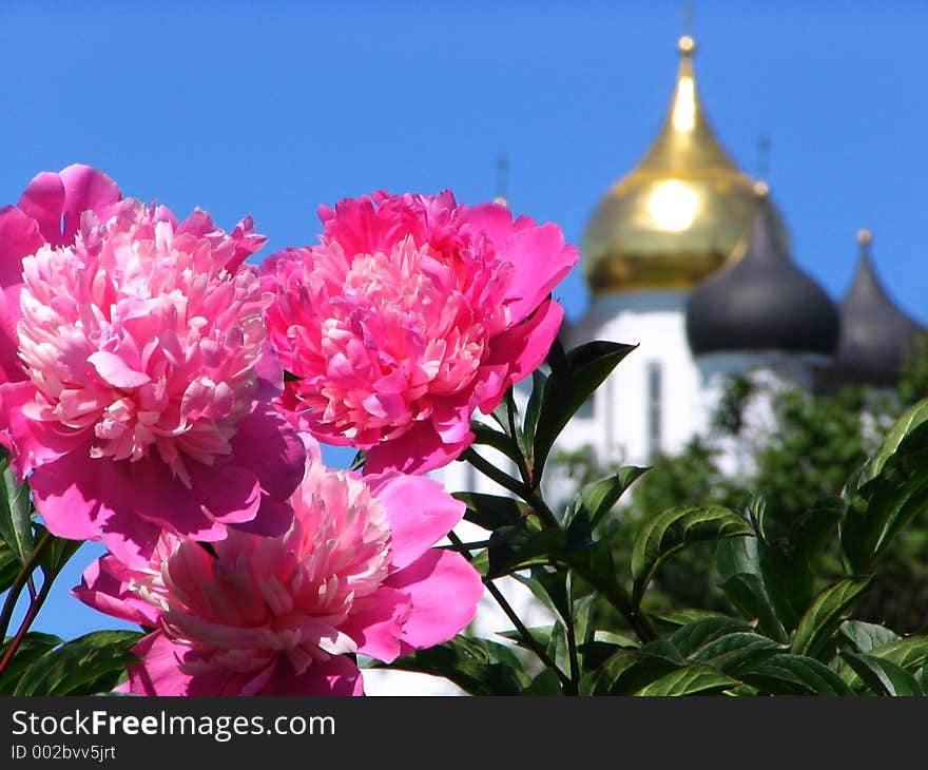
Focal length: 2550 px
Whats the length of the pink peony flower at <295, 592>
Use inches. 5.3 in
